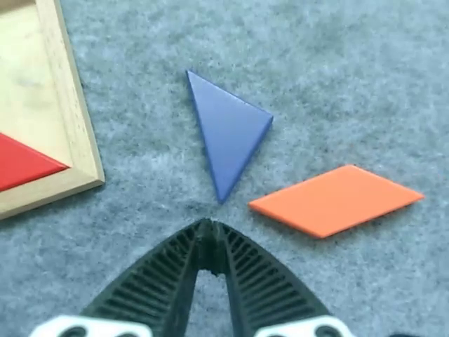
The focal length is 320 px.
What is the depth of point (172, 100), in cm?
16.2
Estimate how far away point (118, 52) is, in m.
0.17
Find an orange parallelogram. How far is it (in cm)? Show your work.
Position in the image: (336, 199)
Endpoints: (325, 172), (347, 229)
Size in pixels = sqrt((347 - 325)**2 + (229 - 172)**2) = 61 px
Physical size ~ 2.7 cm
Distance from the camera = focal length * physical size / size in pixels = 320 * 2.7 / 61 = 14.2 cm
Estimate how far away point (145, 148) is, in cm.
15.6
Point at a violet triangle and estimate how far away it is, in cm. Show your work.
Position in the image: (228, 129)
Endpoints: (202, 137), (272, 120)
Size in pixels = sqrt((272 - 202)**2 + (137 - 120)**2) = 72 px
Physical size ~ 3.4 cm
Distance from the camera = focal length * physical size / size in pixels = 320 * 3.4 / 72 = 15.1 cm
